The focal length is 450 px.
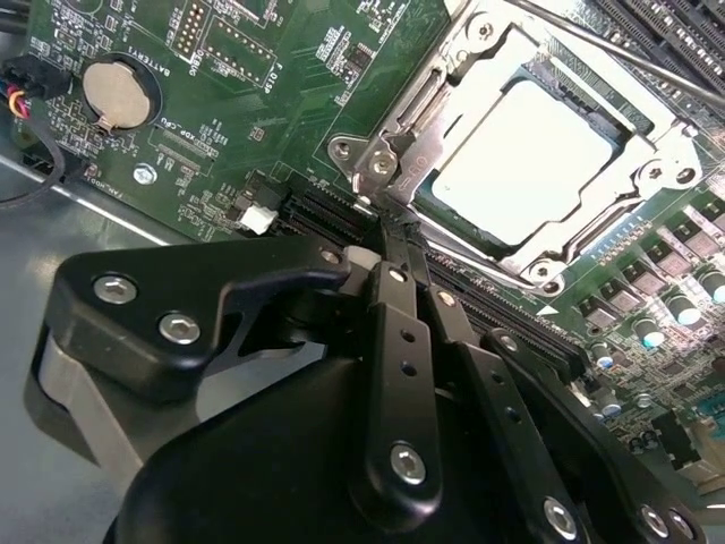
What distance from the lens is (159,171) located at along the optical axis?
0.154 m

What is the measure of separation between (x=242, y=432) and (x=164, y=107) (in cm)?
11.6

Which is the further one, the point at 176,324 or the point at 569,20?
the point at 569,20

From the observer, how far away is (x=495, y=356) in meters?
0.103

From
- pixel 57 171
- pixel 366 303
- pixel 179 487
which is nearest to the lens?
pixel 179 487

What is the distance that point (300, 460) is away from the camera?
0.064m

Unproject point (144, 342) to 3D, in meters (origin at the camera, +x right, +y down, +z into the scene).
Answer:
(-0.031, 0.011, 0.065)

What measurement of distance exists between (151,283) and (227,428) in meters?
0.029

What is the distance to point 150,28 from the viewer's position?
128 millimetres

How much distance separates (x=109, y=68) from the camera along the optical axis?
12.9cm

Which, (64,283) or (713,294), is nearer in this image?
(64,283)

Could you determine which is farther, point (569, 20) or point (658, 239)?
point (658, 239)

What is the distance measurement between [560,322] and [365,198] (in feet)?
0.315

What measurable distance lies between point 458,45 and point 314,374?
0.311ft

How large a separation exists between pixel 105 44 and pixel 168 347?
0.365ft

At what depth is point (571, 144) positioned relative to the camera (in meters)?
0.131

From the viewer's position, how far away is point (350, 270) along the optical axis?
114mm

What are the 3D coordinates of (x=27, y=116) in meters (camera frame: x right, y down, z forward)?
(-0.093, -0.043, 0.125)

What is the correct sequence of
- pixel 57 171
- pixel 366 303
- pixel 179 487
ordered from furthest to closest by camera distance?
pixel 57 171
pixel 366 303
pixel 179 487

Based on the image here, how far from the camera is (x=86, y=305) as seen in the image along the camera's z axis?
0.215 feet

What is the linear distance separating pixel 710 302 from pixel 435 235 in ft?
0.363

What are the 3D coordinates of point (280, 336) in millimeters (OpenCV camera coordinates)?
(-19, 16, 106)

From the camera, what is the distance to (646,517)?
0.076 m
